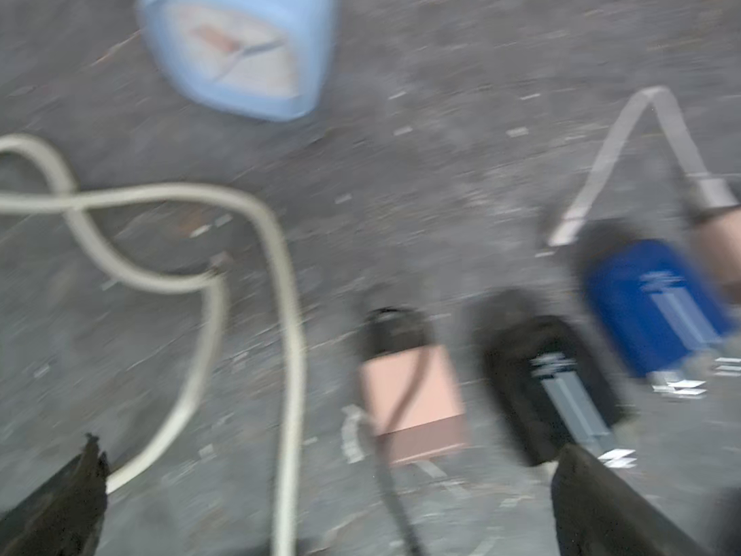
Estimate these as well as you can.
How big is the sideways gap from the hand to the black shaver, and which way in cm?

Right: 10 centimetres

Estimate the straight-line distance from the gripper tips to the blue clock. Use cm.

19 centimetres

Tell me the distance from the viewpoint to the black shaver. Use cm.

21 centimetres

